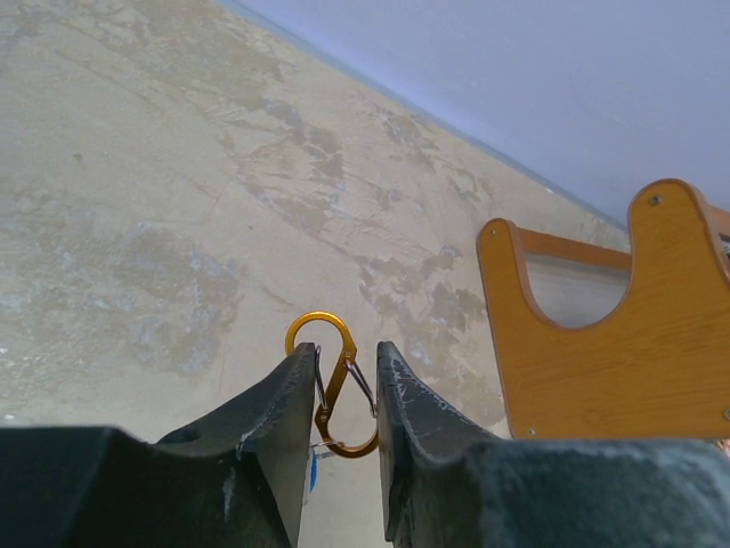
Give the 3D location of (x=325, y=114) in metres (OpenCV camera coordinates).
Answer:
(-0.038, -0.138, 0.376)

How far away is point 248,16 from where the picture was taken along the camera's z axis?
0.377 meters

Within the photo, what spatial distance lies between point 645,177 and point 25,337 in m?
0.596

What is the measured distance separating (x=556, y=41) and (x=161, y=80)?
32.8cm

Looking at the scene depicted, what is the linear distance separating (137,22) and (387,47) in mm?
212

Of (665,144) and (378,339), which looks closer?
(378,339)

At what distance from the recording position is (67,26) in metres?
0.288

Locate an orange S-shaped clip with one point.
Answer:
[332,384]

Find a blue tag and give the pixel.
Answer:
(310,474)

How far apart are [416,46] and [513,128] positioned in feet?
0.468

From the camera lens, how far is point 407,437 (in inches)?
2.90

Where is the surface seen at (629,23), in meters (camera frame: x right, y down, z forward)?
(0.215, -0.211, 0.364)

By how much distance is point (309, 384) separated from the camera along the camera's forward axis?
129mm

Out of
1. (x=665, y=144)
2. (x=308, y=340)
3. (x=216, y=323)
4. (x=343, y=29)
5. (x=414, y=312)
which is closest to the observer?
(x=216, y=323)

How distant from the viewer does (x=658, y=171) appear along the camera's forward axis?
50.6 centimetres

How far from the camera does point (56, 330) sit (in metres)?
0.225

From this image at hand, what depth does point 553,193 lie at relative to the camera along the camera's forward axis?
0.514 metres

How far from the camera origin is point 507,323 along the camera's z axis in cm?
36.5

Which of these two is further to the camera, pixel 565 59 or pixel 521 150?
pixel 521 150
